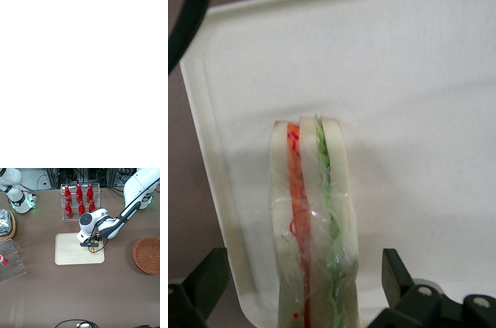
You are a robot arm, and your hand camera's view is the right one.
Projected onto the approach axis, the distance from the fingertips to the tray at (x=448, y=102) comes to 1.3 inches.
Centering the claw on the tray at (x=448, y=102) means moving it 3.8 inches right and 3.6 inches up.
